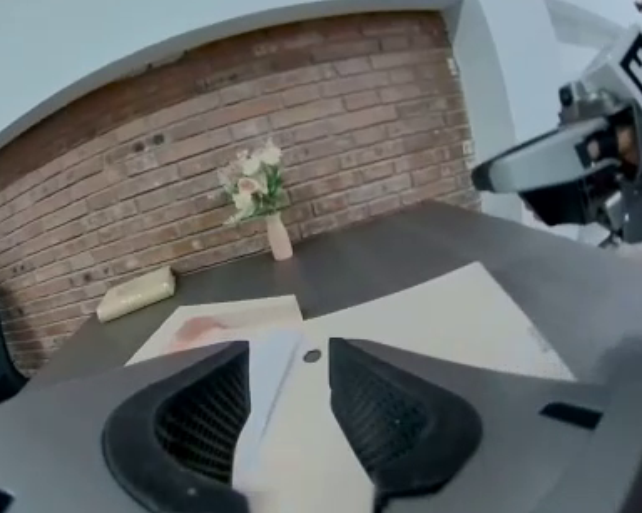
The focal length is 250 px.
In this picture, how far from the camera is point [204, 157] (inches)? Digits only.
26.8
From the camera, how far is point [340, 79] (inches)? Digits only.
26.8
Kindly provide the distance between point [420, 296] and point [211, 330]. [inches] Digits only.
14.5
